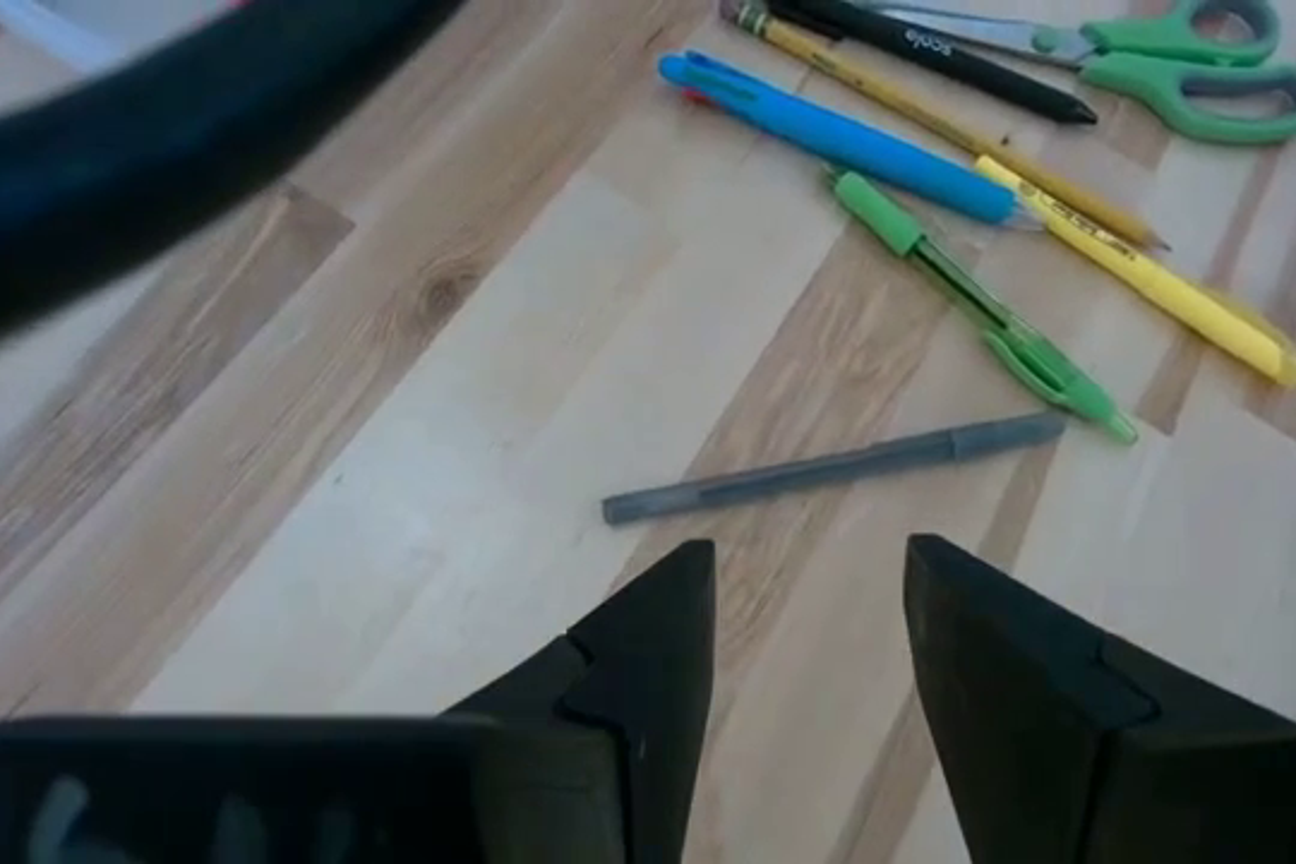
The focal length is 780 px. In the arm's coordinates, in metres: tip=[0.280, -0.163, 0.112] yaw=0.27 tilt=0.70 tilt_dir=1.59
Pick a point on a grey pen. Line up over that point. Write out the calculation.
Grey pen: at (836, 469)
Spot straight below the gripper: (694, 640)
Offset right in the picture ≈ 0.044 m
Offset up in the picture ≈ 0.052 m
Picture right, in the arm's axes = (cos(yaw), sin(yaw)) = (cos(0.27), sin(0.27)) = (0.964, 0.267)
Picture up, in the arm's axes = (-sin(yaw), cos(yaw)) = (-0.267, 0.964)
Move = offset right * picture right + offset up * picture up = 0.044 * (0.964, 0.267) + 0.052 * (-0.267, 0.964) = (0.029, 0.062) m
New position = tip + move = (0.280, -0.163) + (0.029, 0.062) = (0.309, -0.101) m
Distance to move = sqrt(0.029^2 + 0.062^2) = 0.068 m
Lined up before the move (within 0.02 m)? 0.068 >= 0.02, so no
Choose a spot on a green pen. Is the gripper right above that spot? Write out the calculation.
Green pen: at (992, 325)
Spot straight below the gripper: (694, 640)
Offset right in the picture ≈ 0.101 m
Offset up in the picture ≈ 0.105 m
Picture right, in the arm's axes = (cos(yaw), sin(yaw)) = (cos(0.27), sin(0.27)) = (0.964, 0.267)
Picture up, in the arm's axes = (-sin(yaw), cos(yaw)) = (-0.267, 0.964)
Move = offset right * picture right + offset up * picture up = 0.101 * (0.964, 0.267) + 0.105 * (-0.267, 0.964) = (0.069, 0.128) m
New position = tip + move = (0.280, -0.163) + (0.069, 0.128) = (0.349, -0.035) m
Distance to move = sqrt(0.069^2 + 0.128^2) = 0.145 m
Lined up (within 0.02 m)? 0.145 >= 0.02, so no
